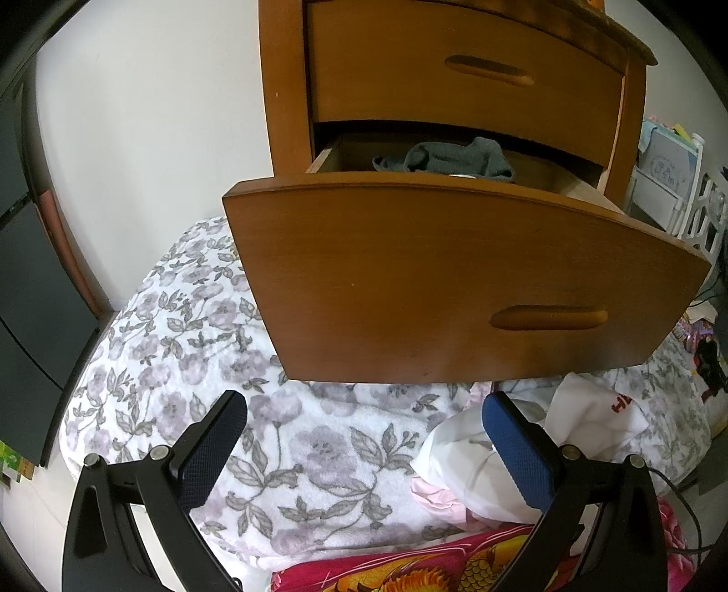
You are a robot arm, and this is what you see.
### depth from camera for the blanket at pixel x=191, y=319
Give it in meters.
Roughly 0.413 meters from the viewpoint.

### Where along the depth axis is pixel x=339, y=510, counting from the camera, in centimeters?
Close to 22.8 centimeters.

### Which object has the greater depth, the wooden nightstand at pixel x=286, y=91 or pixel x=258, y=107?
Pixel x=258, y=107 is further away.

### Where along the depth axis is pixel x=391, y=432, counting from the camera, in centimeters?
About 28.8 centimeters from the camera.

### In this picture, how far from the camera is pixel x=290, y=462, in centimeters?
Roughly 26.4 centimeters.

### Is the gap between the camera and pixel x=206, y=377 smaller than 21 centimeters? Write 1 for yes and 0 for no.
0

